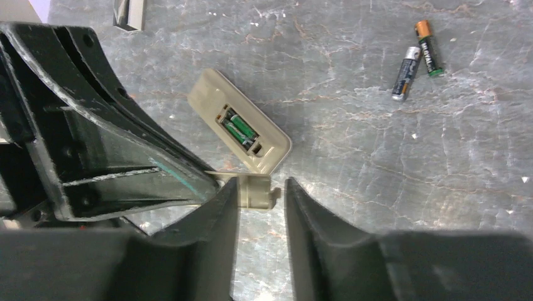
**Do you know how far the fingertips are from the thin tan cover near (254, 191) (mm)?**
8

